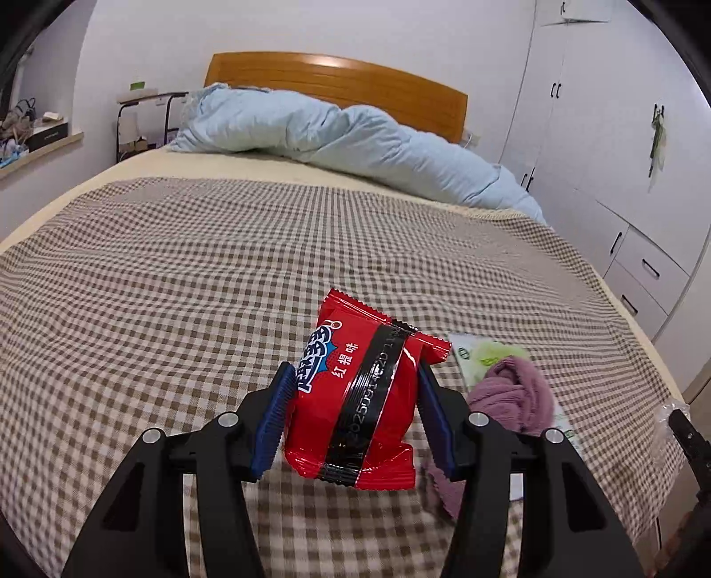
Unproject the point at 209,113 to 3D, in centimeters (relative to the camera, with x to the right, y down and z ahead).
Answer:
(-58.2, -75.3, 81.2)

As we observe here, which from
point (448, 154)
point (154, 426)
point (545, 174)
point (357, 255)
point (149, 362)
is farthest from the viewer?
point (545, 174)

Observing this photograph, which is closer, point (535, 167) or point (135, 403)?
point (135, 403)

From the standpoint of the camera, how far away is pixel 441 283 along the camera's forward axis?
37.3 centimetres

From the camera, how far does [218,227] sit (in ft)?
1.21

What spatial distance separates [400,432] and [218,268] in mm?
274

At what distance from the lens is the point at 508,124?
5.183 ft

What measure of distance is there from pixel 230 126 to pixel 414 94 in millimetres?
1296

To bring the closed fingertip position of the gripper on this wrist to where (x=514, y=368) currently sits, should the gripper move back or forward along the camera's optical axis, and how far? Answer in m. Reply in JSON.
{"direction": "forward", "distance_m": 0.054}

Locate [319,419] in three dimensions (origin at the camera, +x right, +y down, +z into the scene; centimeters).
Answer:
(-1.3, 4.6, 9.7)

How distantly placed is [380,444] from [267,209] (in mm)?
445

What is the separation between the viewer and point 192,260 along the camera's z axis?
29.2 cm

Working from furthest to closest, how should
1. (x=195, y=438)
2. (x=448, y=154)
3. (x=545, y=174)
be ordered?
(x=545, y=174)
(x=448, y=154)
(x=195, y=438)

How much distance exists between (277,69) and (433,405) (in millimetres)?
1932

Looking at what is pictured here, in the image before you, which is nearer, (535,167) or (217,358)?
(217,358)

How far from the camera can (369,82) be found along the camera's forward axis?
134.6cm

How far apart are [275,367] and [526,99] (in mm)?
2369

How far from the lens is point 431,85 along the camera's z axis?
1372mm

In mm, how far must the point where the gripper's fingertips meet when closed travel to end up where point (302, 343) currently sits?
109

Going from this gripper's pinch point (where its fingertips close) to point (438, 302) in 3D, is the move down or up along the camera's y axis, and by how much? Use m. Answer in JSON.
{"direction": "up", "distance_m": 0.030}

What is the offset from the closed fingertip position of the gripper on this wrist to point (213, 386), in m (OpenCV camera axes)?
(-0.099, 0.028, 0.041)

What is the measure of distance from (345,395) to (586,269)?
845 mm

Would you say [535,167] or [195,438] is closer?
[195,438]

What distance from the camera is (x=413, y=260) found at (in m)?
0.38

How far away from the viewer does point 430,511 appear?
0.421 ft

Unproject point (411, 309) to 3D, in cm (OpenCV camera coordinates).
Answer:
(6.6, 1.2, 30.0)

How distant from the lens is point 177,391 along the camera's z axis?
0.16 meters
